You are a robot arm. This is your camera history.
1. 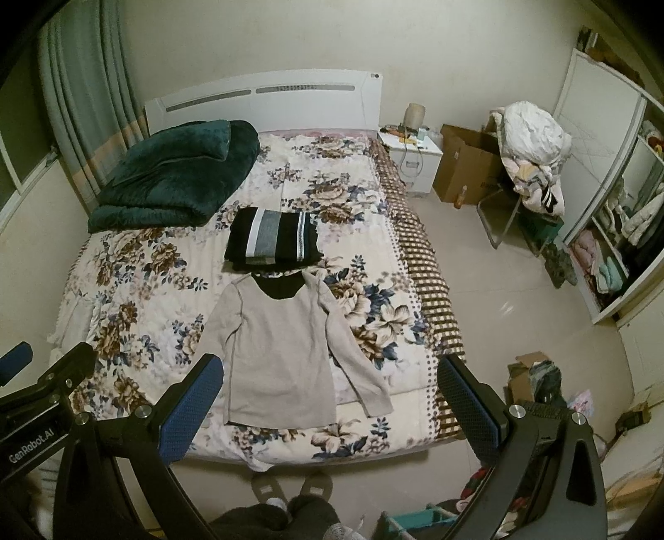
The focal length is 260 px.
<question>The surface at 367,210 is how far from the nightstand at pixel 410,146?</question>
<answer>92.9 centimeters.</answer>
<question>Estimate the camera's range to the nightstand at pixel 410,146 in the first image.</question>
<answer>157.1 centimeters.</answer>
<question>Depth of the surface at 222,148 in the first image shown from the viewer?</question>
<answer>112.0 centimeters.</answer>
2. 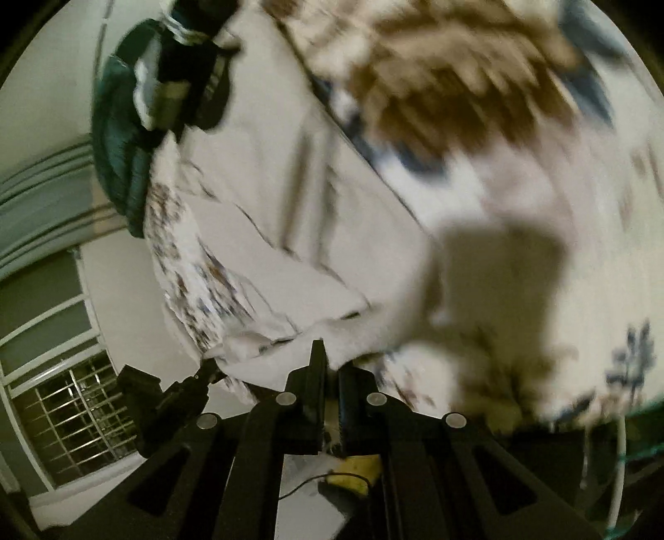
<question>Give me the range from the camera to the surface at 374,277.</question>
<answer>19.8 centimeters.</answer>
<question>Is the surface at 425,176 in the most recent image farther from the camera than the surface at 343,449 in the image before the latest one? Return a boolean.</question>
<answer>False</answer>
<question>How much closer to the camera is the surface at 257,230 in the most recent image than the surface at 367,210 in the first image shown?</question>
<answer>77.2 centimeters.</answer>
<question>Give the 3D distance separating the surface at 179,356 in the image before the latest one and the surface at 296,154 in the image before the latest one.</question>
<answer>122.6 centimeters.</answer>
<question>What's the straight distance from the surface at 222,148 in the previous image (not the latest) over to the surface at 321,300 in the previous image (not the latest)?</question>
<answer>98.8 centimeters.</answer>
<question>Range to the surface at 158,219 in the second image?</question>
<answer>76.3 centimeters.</answer>
